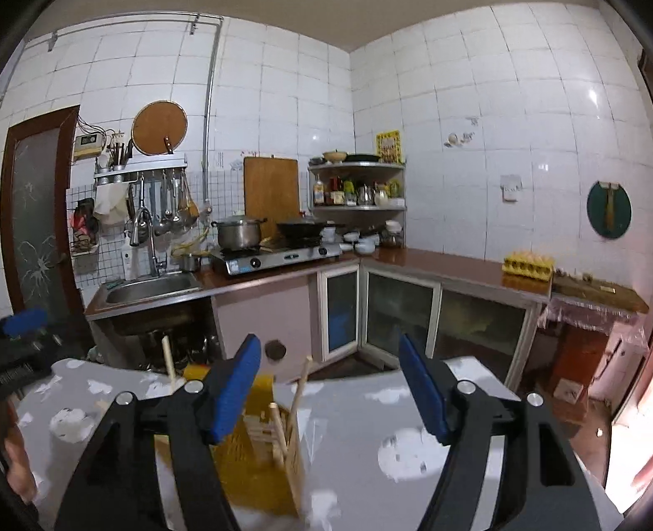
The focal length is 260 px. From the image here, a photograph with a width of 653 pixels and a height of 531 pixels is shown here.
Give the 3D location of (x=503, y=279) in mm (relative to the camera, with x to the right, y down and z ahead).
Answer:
(865, 64, 1033)

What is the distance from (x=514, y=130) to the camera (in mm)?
1107

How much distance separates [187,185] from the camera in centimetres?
132.1

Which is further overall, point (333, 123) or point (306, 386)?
point (333, 123)

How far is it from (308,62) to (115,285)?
2.20 metres

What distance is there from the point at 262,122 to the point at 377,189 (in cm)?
98.9

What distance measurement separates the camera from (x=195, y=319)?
1079 millimetres

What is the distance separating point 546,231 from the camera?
1.09 metres

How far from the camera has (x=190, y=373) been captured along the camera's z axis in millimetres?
236

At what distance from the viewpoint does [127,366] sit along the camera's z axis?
110.4 cm

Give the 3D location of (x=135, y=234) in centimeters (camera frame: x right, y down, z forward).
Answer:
(-90.1, -15.0, 95.6)

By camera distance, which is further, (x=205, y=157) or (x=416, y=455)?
(x=205, y=157)

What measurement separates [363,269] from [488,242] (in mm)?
852

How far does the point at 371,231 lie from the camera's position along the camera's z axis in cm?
208.2

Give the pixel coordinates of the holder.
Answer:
(260,445)

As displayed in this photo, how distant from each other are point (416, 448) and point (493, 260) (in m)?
1.51

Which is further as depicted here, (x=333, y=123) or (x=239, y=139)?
(x=333, y=123)

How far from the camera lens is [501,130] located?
117.9cm
